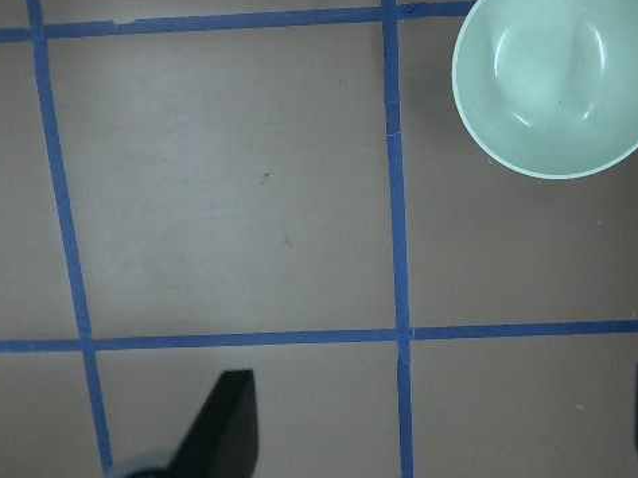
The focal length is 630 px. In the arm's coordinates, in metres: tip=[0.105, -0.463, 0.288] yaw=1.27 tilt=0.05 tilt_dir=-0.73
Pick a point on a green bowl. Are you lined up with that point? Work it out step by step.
Green bowl: pixel (564, 57)
Spot straight below the gripper: (423, 177)
Offset right in the picture ≈ 0.098 m
Offset up in the picture ≈ 0.083 m
Picture right, in the arm's axes = (cos(yaw), sin(yaw)) = (cos(1.27), sin(1.27)) = (0.296, 0.955)
Picture up, in the arm's axes = (-sin(yaw), cos(yaw)) = (-0.955, 0.296)
Move = offset right * picture right + offset up * picture up = 0.098 * (0.296, 0.955) + 0.083 * (-0.955, 0.296) = (-0.050, 0.118) m
Target = tip + move = (0.105, -0.463) + (-0.050, 0.118) = (0.055, -0.345) m
Length of the move = sqrt((-0.050)^2 + 0.118^2) = 0.128 m
Lined up (within 0.02 m)? 0.128 >= 0.02, so no
